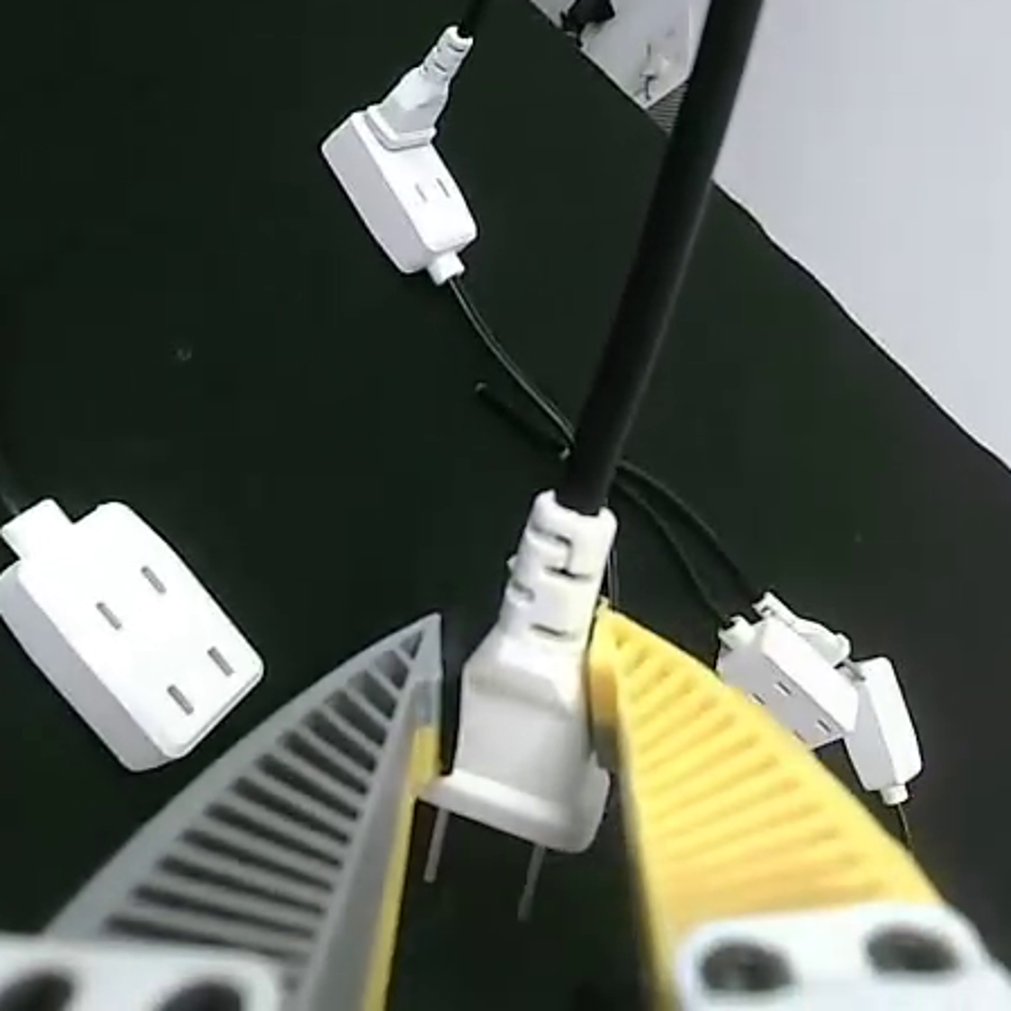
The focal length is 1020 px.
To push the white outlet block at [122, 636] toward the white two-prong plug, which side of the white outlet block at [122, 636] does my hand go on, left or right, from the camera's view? left
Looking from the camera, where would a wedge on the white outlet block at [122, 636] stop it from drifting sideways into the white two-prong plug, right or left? right
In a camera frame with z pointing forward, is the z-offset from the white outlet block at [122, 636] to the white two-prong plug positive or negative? negative
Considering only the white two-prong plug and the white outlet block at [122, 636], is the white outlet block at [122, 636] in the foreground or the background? the background
